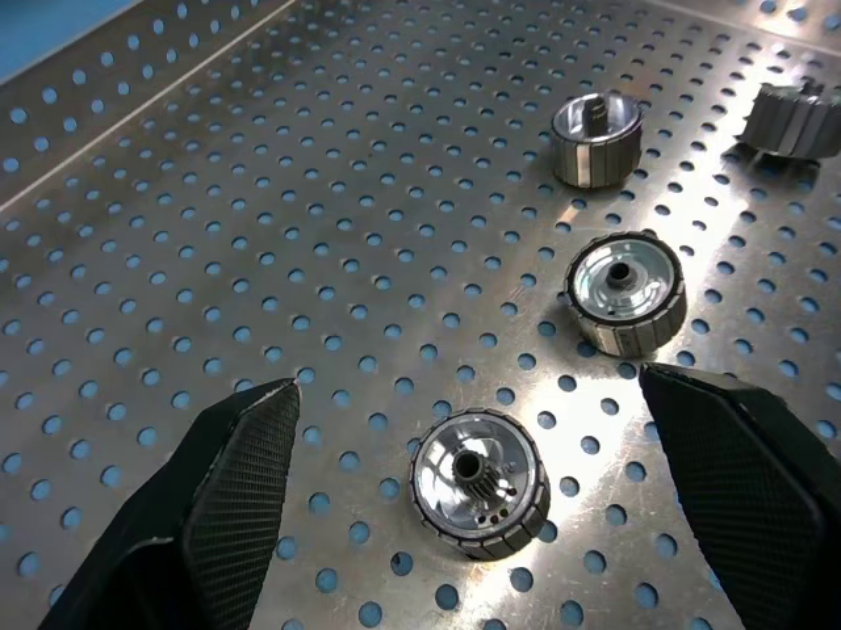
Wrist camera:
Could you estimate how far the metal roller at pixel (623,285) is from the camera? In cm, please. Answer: I'd estimate 17.4 centimeters.
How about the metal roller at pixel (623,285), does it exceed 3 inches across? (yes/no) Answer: No.
